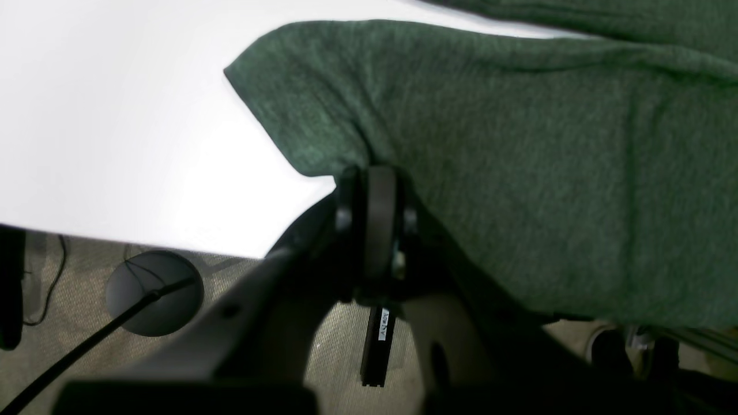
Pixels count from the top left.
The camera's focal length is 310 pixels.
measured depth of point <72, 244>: 70 centimeters.
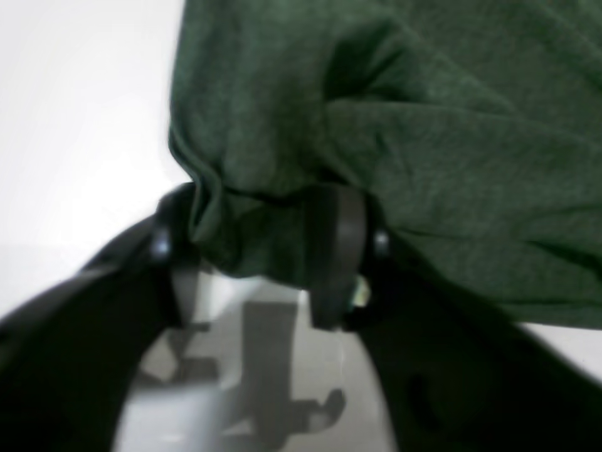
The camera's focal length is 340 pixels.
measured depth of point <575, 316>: 15 centimeters.
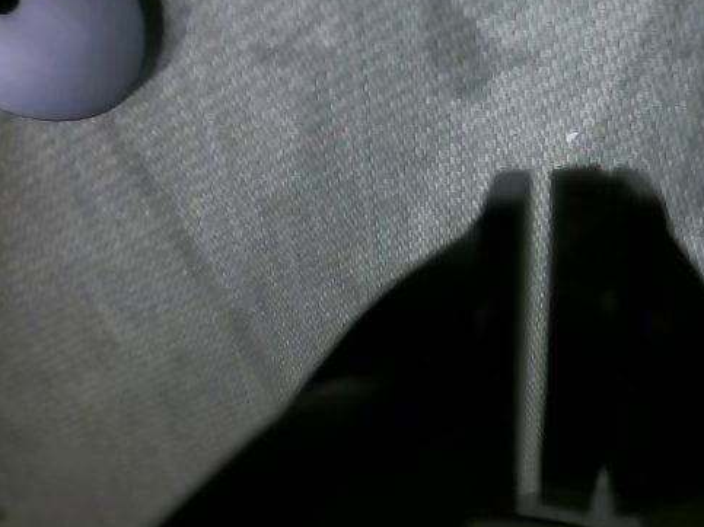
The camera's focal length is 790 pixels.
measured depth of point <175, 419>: 89 centimeters.
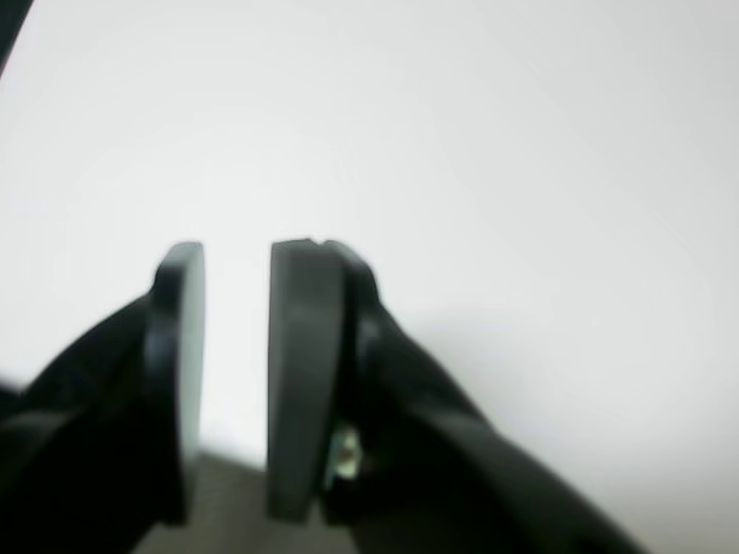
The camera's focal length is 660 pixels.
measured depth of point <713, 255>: 19 centimeters.
